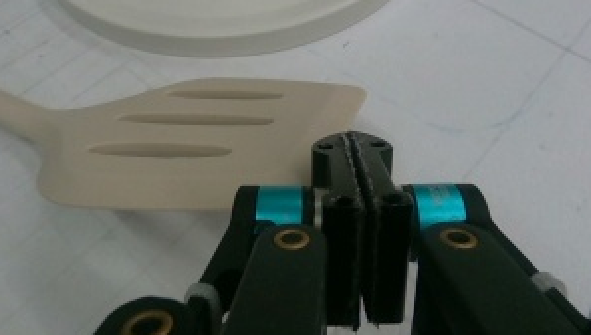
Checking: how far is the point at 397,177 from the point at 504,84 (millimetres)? 65 millimeters
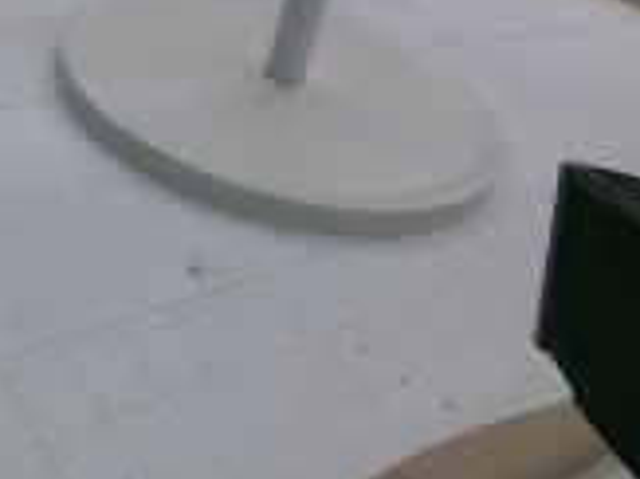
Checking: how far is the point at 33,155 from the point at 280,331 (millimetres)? 118 millimeters
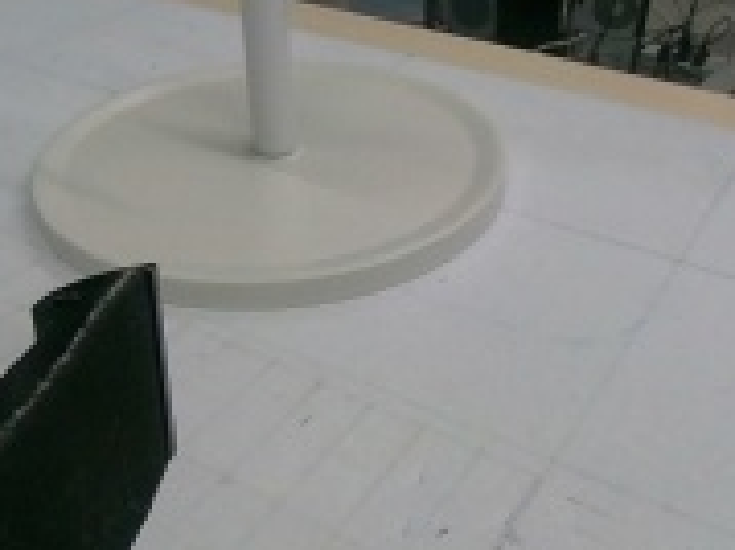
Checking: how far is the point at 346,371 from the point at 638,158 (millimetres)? 202 millimeters
